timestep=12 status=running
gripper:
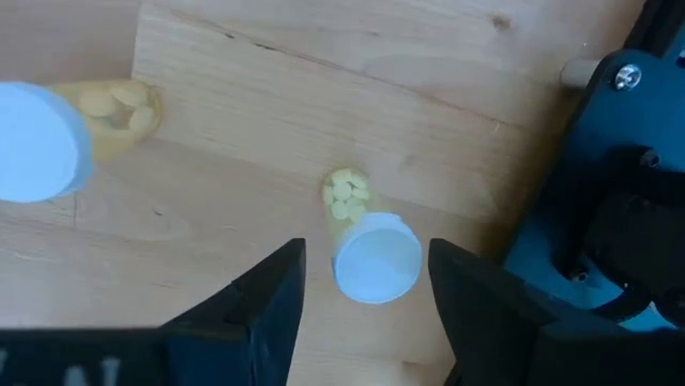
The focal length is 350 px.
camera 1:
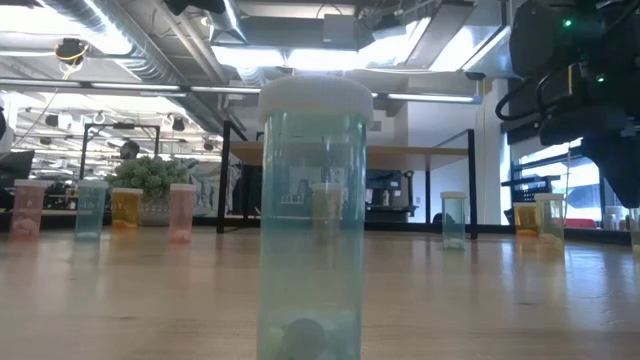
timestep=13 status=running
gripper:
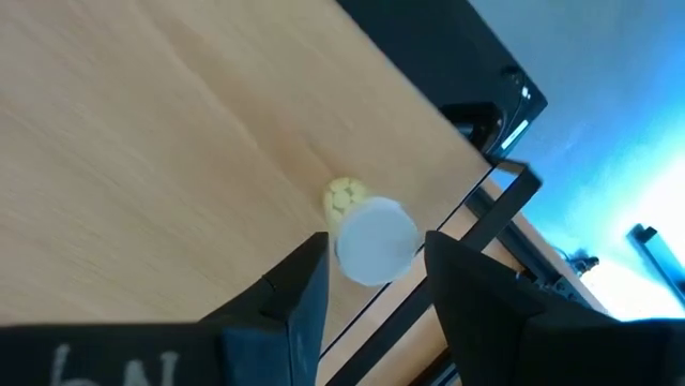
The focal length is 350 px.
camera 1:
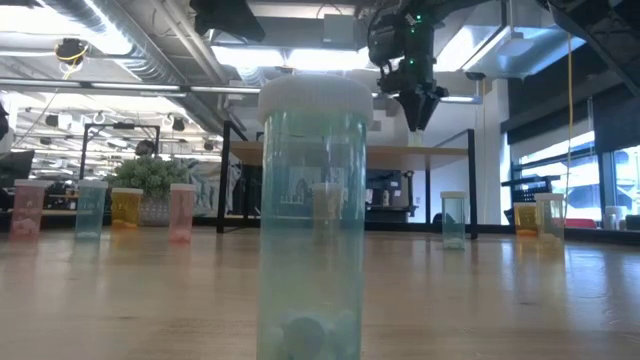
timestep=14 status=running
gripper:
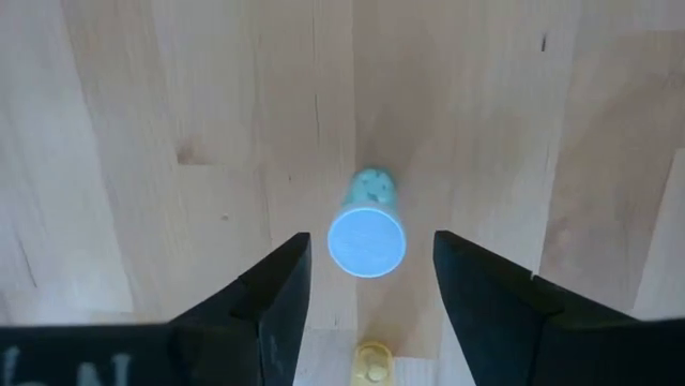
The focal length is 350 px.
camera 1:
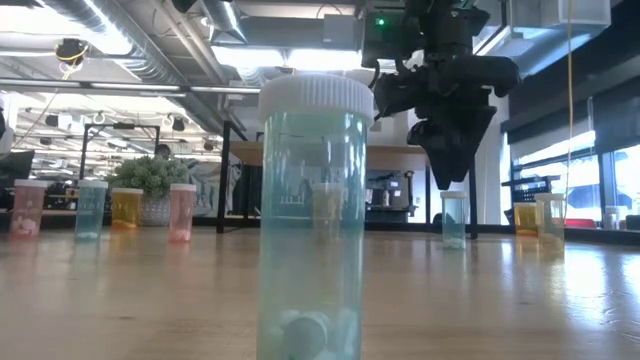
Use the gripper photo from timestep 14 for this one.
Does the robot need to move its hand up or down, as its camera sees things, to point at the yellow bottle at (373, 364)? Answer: down
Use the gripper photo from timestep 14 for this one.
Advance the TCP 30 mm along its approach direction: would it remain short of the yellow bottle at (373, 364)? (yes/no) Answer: Yes.
